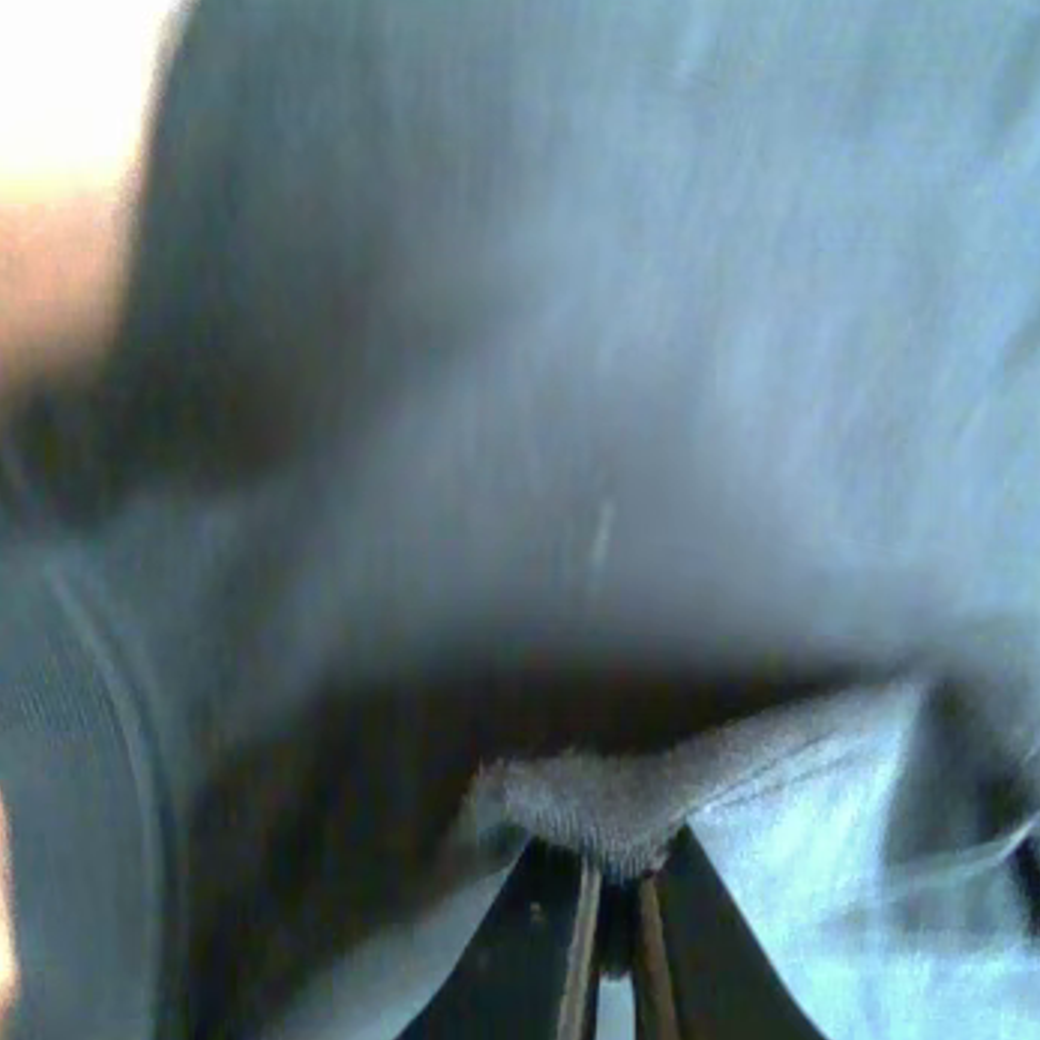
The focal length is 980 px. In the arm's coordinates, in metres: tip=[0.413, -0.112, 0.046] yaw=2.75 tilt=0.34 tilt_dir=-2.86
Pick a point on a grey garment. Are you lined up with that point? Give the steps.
Grey garment: pixel (795, 328)
Spot straight below the gripper: (517, 631)
Offset right in the picture ≈ 0.044 m
Offset up in the picture ≈ 0.045 m
Picture right, in the arm's axes = (cos(yaw), sin(yaw)) = (cos(2.75), sin(2.75)) = (-0.924, 0.382)
Picture up, in the arm's axes = (-sin(yaw), cos(yaw)) = (-0.382, -0.924)
Move = offset right * picture right + offset up * picture up = 0.044 * (-0.924, 0.382) + 0.045 * (-0.382, -0.924) = (-0.058, -0.025) m
New position = tip + move = (0.413, -0.112) + (-0.058, -0.025) = (0.355, -0.137) m
Distance to move = sqrt((-0.058)^2 + (-0.025)^2) = 0.063 m
Lined up (within 0.02 m)? 0.063 >= 0.02, so no
